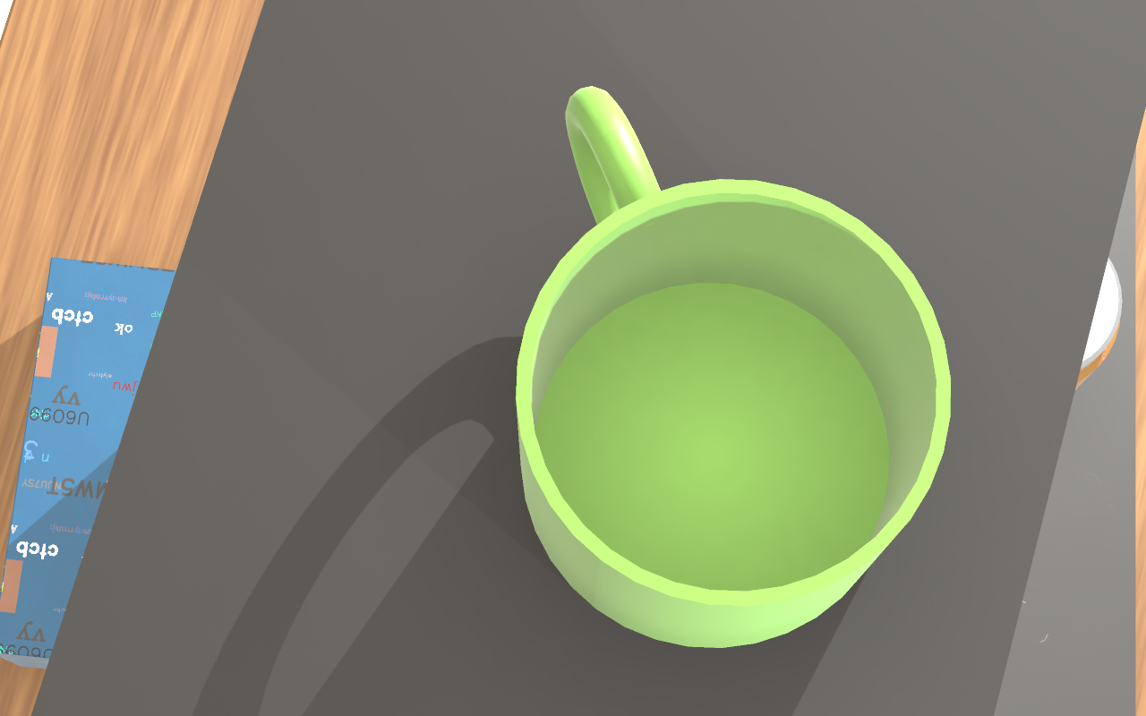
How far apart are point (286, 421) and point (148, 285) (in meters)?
0.64

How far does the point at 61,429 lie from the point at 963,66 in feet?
2.24

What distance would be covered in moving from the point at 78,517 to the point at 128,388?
6.5 cm

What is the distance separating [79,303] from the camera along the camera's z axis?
4.098 feet

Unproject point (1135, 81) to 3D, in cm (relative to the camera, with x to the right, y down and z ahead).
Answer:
(13.8, -6.8, 65.0)

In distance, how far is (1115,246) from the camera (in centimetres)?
132.8

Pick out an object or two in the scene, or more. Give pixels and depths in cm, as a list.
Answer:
- mug (722, 398): 62.8 cm

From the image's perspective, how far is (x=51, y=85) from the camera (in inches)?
52.88

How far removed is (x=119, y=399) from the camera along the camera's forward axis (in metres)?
1.24

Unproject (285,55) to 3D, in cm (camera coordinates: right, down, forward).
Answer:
(-7.1, -7.4, 65.0)

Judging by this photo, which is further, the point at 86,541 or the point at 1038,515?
the point at 86,541

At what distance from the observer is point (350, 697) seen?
0.62 metres

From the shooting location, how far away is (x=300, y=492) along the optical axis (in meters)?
0.63

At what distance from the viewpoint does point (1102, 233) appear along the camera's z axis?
64.1cm

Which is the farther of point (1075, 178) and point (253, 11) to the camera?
point (253, 11)

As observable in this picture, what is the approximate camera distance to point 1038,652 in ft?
4.22

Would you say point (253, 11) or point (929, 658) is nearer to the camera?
point (929, 658)

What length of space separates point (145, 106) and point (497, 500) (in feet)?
2.49
